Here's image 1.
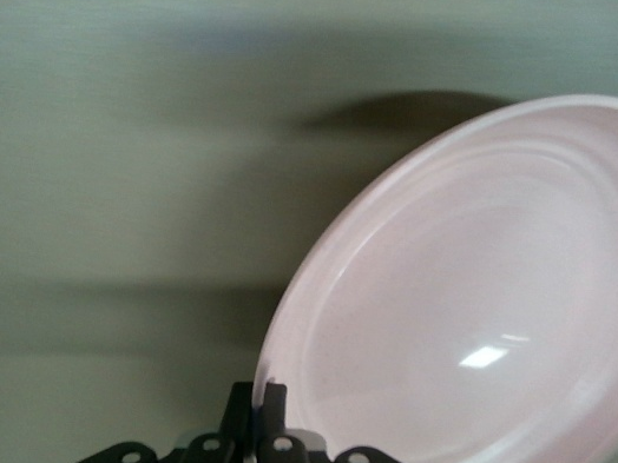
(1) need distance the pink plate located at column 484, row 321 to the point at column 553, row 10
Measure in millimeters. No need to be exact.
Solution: 112 millimeters
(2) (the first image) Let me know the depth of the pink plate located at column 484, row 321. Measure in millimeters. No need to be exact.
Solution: 178 millimeters
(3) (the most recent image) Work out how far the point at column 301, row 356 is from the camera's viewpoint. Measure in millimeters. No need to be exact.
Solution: 161 millimeters
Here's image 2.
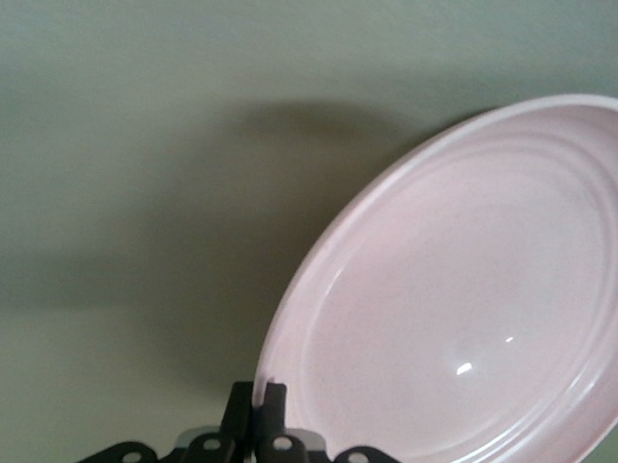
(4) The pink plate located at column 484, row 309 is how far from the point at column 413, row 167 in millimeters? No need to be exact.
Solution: 81 millimeters
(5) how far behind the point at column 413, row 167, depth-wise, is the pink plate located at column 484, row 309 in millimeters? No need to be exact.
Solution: 49 millimeters
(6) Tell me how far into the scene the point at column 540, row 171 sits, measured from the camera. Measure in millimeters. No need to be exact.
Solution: 166 millimeters
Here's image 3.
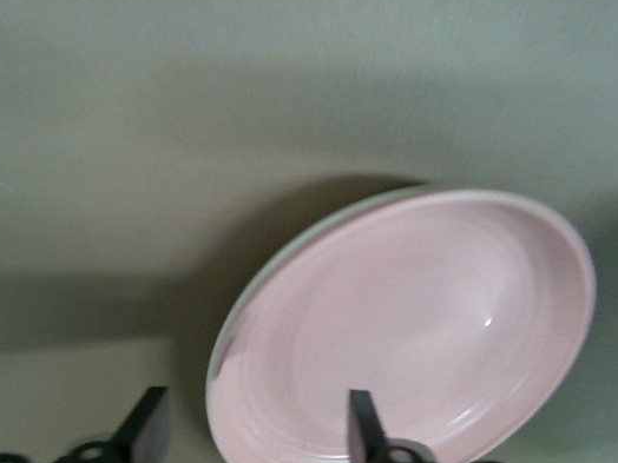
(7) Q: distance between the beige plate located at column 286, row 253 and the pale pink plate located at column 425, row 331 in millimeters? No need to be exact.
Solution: 96 millimeters
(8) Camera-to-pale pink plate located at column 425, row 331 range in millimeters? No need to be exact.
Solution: 236 millimeters
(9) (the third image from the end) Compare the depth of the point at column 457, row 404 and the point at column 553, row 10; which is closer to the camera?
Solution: The point at column 553, row 10
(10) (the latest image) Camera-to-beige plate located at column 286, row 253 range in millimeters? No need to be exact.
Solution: 184 millimeters
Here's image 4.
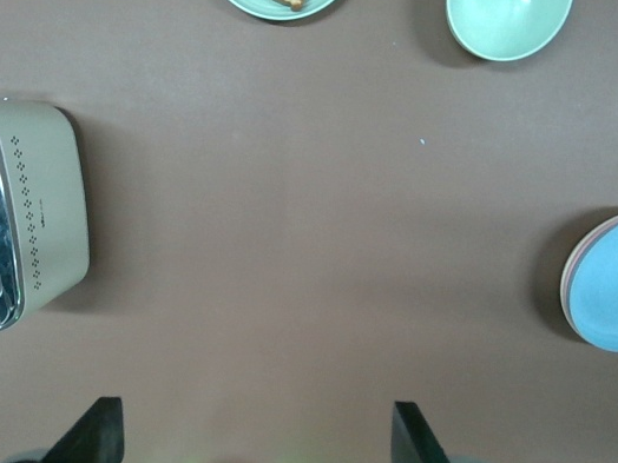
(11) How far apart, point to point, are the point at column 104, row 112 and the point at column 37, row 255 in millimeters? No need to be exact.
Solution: 213 millimeters
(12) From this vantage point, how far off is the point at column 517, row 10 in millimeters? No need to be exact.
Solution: 556 millimeters
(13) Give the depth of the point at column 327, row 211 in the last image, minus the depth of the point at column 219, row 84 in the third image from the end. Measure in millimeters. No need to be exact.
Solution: 392 millimeters
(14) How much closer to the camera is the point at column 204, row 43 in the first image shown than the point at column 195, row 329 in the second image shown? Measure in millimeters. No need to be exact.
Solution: 125 millimeters
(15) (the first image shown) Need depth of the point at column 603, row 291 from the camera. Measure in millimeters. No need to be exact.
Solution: 182 millimeters
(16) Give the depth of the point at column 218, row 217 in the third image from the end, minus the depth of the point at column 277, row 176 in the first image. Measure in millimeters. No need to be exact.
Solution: 80 millimeters
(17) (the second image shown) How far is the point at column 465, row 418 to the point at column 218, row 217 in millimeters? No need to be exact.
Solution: 159 millimeters
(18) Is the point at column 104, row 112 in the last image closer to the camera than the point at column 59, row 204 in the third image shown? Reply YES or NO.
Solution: NO
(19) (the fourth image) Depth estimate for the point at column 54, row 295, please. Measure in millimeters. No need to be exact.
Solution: 548 millimeters
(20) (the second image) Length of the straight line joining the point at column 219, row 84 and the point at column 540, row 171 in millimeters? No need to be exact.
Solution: 150 millimeters
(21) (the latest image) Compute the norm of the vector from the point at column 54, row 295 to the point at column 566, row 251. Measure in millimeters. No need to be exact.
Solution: 670 millimeters
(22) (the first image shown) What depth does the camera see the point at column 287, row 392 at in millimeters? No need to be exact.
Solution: 161 millimeters
